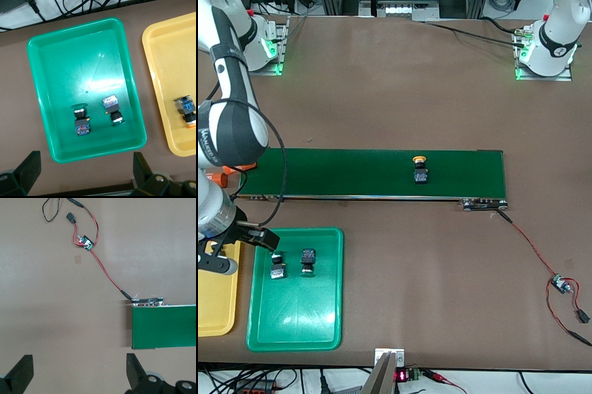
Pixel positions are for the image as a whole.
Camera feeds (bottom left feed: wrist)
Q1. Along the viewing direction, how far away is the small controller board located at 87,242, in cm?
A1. about 57.5 centimeters

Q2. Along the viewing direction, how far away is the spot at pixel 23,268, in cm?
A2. about 58.3 centimeters

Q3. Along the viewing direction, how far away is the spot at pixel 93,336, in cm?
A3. about 62.4 centimeters

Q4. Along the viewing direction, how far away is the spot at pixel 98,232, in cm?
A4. about 58.1 centimeters

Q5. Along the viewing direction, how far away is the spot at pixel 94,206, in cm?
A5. about 56.9 centimeters

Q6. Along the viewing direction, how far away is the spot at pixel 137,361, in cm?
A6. about 13.3 centimeters

